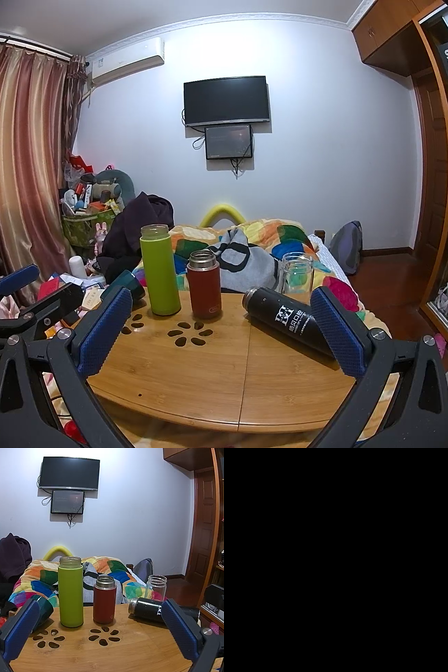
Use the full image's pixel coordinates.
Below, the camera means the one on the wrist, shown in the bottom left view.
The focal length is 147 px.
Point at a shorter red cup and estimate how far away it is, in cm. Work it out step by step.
Location: (104, 600)
Endpoints: (93, 599), (116, 600)
Span in the image = √((116 - 93)² + (600 - 599)²) = 23 px
Physical span ≈ 6.0 cm
Distance from the camera = focal length × physical span / span in the image = 147 × 6.0 / 23 = 38.3 cm
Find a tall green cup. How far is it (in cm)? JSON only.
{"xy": [71, 592], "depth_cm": 33.9}
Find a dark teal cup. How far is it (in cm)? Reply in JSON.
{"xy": [43, 611], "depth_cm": 32.8}
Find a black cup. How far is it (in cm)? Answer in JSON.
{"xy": [148, 610], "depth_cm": 37.6}
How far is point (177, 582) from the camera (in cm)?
234.6
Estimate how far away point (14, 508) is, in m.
1.569
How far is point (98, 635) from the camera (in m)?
0.328
